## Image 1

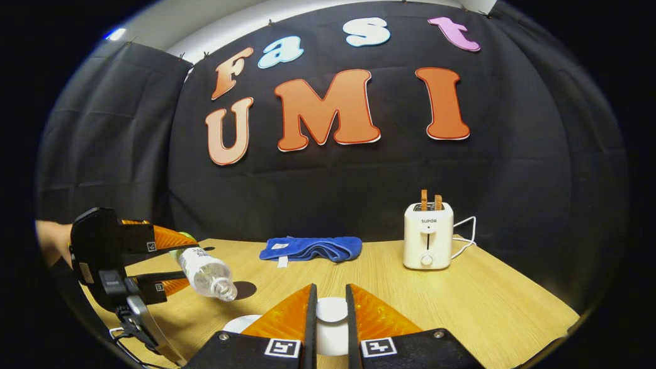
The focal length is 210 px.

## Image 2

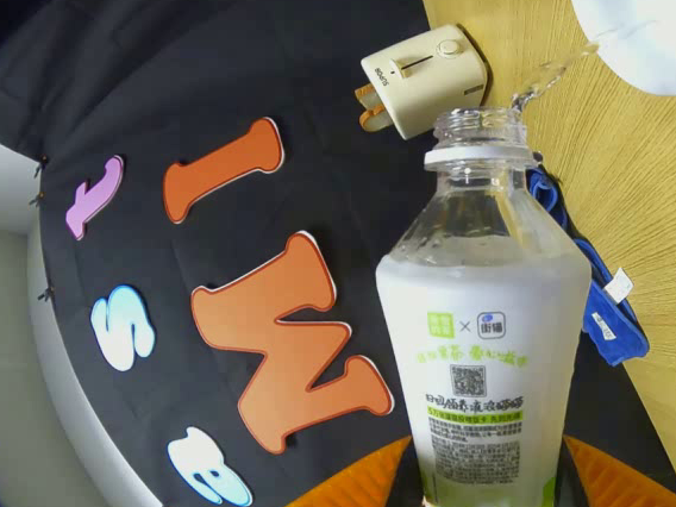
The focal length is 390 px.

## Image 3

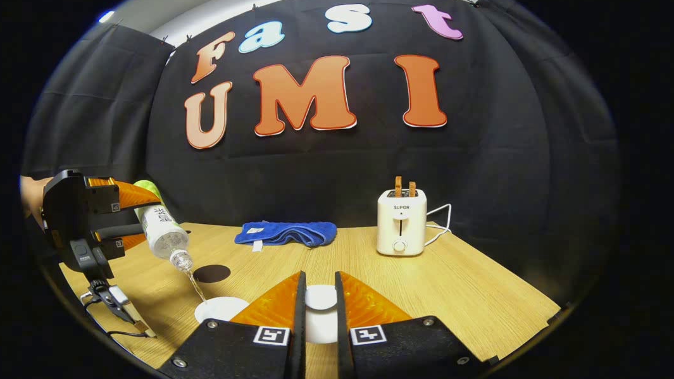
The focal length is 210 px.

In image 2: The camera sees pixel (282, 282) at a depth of 66.4 centimetres.
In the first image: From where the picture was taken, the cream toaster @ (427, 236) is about 37.6 centimetres away.
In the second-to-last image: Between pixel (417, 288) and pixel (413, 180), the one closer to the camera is pixel (417, 288).
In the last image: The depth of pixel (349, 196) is 65.1 centimetres.
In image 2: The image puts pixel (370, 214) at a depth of 65.4 centimetres.
